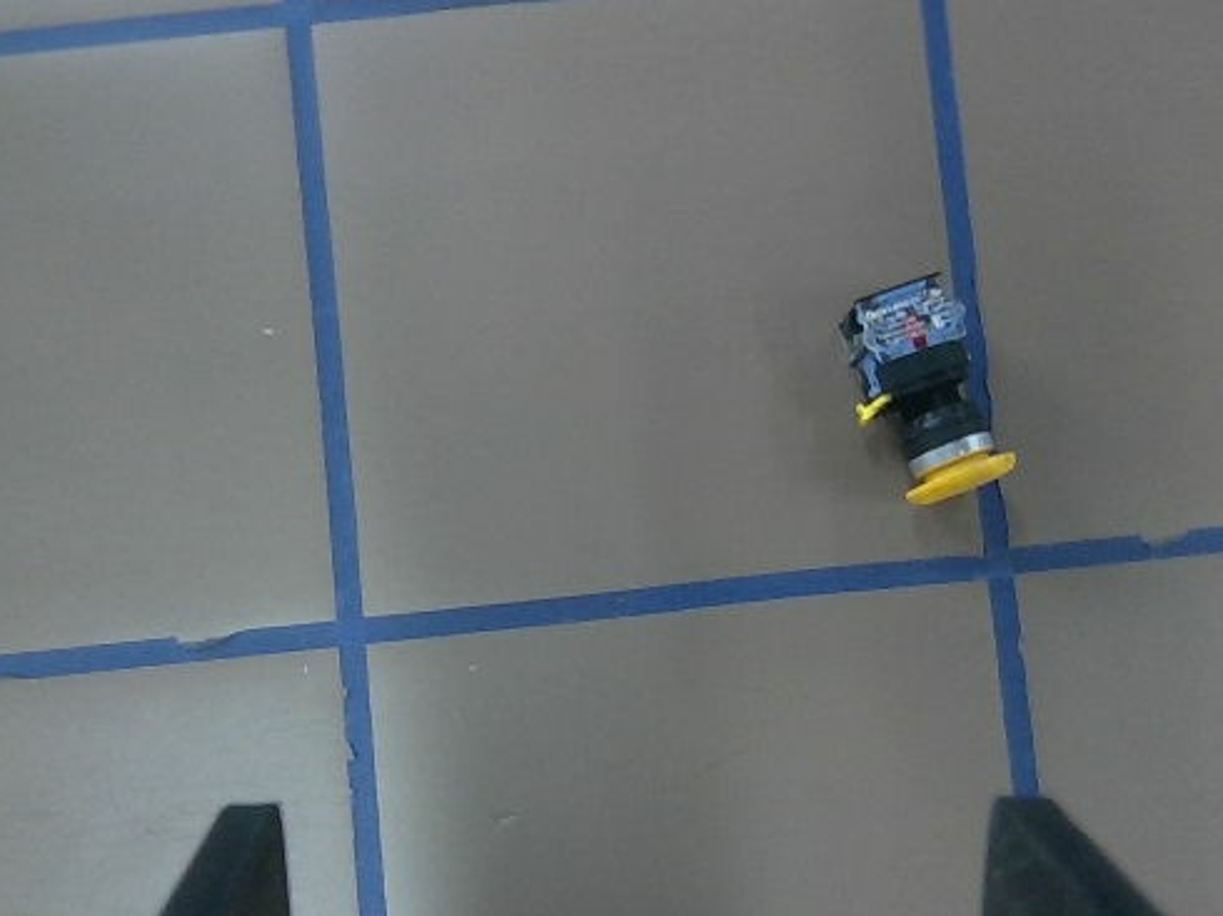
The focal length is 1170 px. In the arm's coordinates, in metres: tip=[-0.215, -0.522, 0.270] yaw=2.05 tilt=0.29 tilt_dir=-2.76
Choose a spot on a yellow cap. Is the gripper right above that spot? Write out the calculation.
Yellow cap: at (964, 472)
Going straight down, the gripper lands at: (580, 721)
Error right in the image: about 0.132 m
Error up in the image: about 0.085 m
Image right, in the arm's axes = (cos(yaw), sin(yaw)) = (cos(2.05), sin(2.05)) = (-0.461, 0.887)
Image up, in the arm's axes = (-sin(yaw), cos(yaw)) = (-0.887, -0.461)
Move = error right * image right + error up * image up = 0.132 * (-0.461, 0.887) + 0.085 * (-0.887, -0.461) = (-0.136, 0.078) m
New position = tip + move = (-0.215, -0.522) + (-0.136, 0.078) = (-0.351, -0.444) m
Length of the move = sqrt((-0.136)^2 + 0.078^2) = 0.157 m
Lined up (within 0.02 m)? 0.157 >= 0.02, so no
